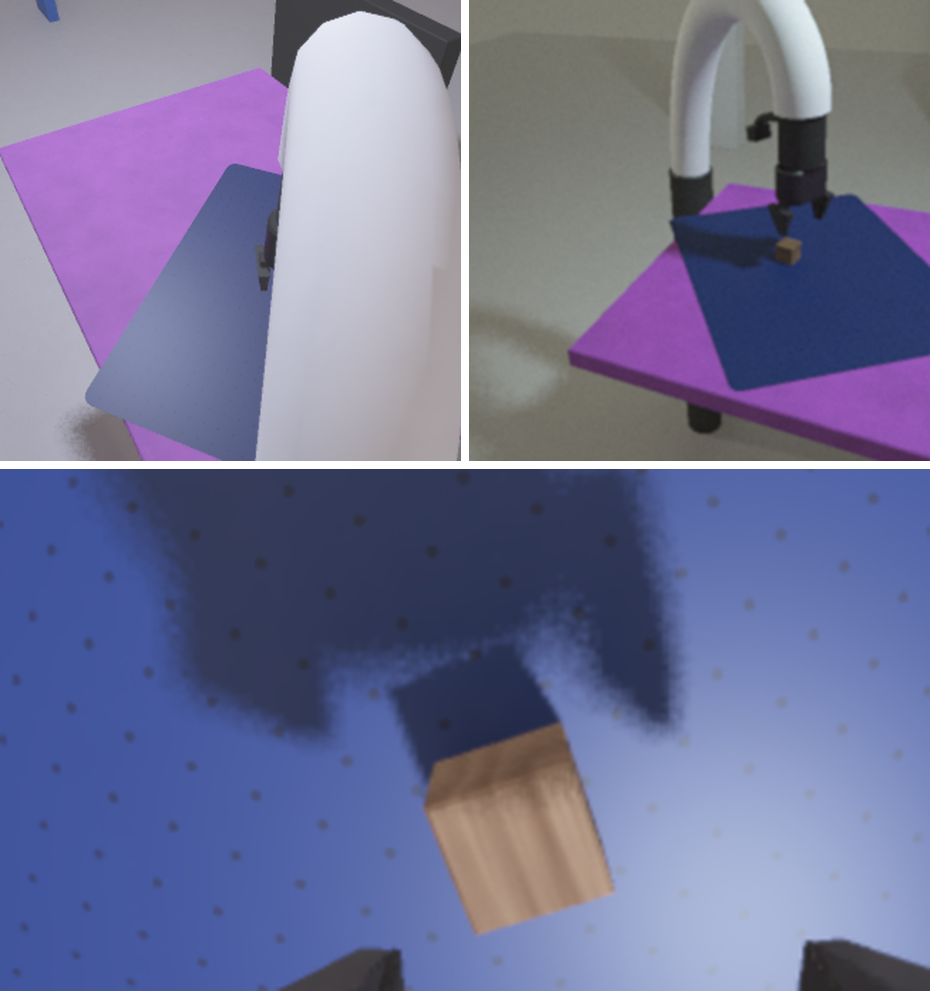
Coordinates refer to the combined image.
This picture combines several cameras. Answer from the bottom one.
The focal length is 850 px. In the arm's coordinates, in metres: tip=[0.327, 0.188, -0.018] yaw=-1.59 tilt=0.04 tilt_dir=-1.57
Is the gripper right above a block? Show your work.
Block: pixel (517, 830)
Where the gripper would land: (577, 847)
Offset right in the image ≈ -0.014 m
Offset up in the image ≈ 0.017 m
Image right, in the arm's axes = (cos(yaw), sin(yaw)) = (cos(-1.59), sin(-1.59)) = (-0.019, -1.000)
Image up, in the arm's axes = (-sin(yaw), cos(yaw)) = (1.000, -0.019)
Move = offset right * image right + offset up * image up = -0.014 * (-0.019, -1.000) + 0.017 * (1.000, -0.019) = (0.017, 0.014) m
Target = tip + move = (0.327, 0.188) + (0.017, 0.014) = (0.344, 0.202) m
Length of the move = sqrt(0.017^2 + 0.014^2) = 0.022 m
Lined up (within 0.02 m)? 0.022 >= 0.02, so no
